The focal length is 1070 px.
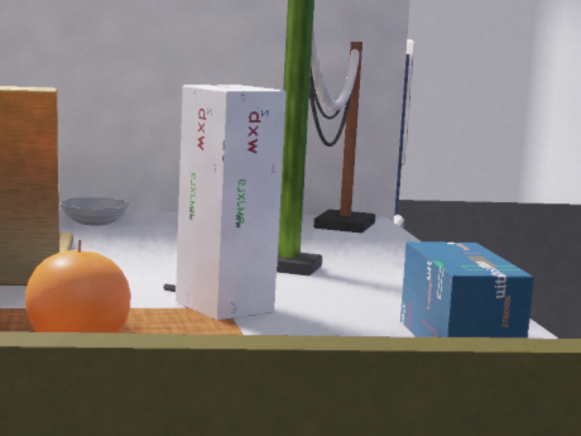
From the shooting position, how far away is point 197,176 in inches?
37.56

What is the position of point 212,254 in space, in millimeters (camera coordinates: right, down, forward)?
(-69, 32, 943)

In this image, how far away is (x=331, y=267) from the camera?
3.905ft

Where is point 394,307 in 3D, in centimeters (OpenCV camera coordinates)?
(9.9, 8.6, 103.1)

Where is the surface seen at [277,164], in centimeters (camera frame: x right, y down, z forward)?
(-1.2, -4.7, 95.7)

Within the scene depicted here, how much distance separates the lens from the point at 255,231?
955 mm

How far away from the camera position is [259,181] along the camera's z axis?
94.8 cm

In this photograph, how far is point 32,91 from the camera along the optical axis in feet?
3.04

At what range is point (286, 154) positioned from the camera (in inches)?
44.76

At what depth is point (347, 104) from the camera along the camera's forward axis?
4.538 feet

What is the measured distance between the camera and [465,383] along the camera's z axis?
0.44 metres

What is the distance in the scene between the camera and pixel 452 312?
84.7 cm
